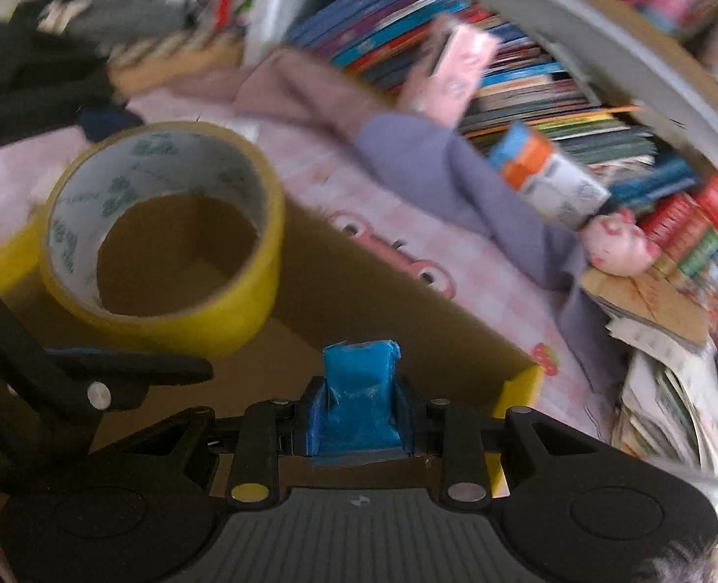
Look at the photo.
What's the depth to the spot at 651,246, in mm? Approx. 346 mm
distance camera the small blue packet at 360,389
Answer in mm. Approx. 126 mm
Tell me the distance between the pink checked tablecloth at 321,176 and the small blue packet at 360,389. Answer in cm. Approx. 30.9 cm
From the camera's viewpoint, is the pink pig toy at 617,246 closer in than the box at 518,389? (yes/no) No
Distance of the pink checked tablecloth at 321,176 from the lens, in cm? Approx. 38.8 cm
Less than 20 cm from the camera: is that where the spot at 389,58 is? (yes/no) No
